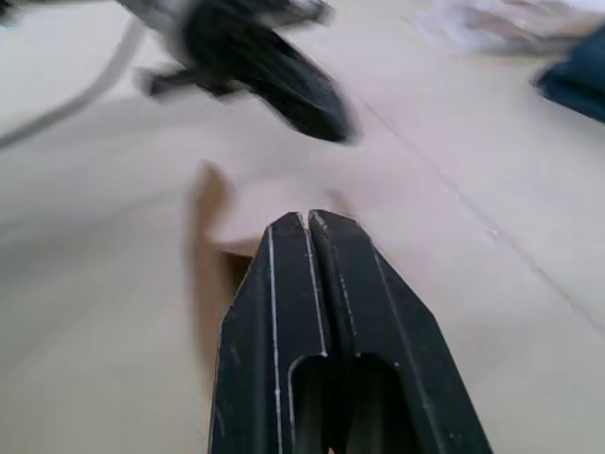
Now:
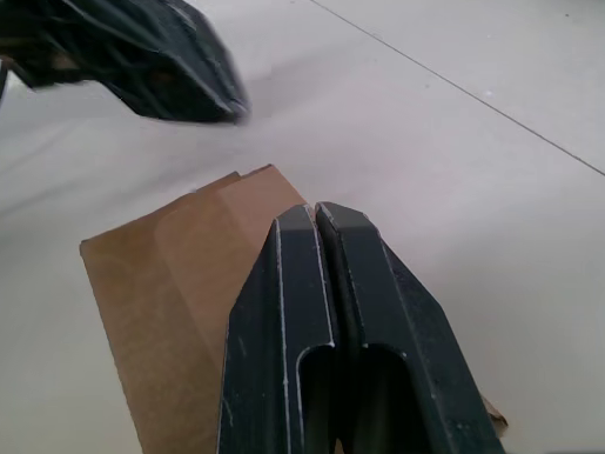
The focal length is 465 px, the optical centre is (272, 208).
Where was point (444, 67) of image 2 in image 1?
[443, 164]
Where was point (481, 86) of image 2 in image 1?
[468, 185]
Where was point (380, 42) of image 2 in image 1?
[395, 133]
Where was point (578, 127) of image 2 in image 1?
[536, 233]
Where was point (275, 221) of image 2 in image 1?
on the gripper
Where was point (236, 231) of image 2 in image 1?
hidden
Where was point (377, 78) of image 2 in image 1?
[388, 163]
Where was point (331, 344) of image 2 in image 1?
on the gripper
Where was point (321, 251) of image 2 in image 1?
on the gripper
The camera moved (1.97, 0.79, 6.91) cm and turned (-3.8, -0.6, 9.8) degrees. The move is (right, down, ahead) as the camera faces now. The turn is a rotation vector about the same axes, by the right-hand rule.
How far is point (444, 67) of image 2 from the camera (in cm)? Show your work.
Match in image 1: (443, 164)
Lens distortion: small
Corrected for the turn = (443, 164) rotated by (3.8, 0.6, -9.8) degrees = (438, 103)
Parallax in y = 103 - 67 = 36 px
Pixels from centre = 103 - 208 = -105 px
Depth = (focal length × move down - pixels from centre × move ahead) / parallax = (465 × 0.79 - (-105) × 6.91) / 36 = (367.35 - (-725.55)) / 36 = 1092.9 / 36 = 30.4 cm
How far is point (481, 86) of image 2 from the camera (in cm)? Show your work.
Match in image 1: (468, 185)
Lens distortion: small
Corrected for the turn = (468, 185) rotated by (3.8, 0.6, -9.8) degrees = (466, 120)
Parallax in y = 120 - 86 = 34 px
Pixels from centre = 120 - 208 = -88 px
Depth = (focal length × move down - pixels from centre × move ahead) / parallax = (465 × 0.79 - (-88) × 6.91) / 34 = (367.35 - (-608.08)) / 34 = 975.43 / 34 = 28.7 cm
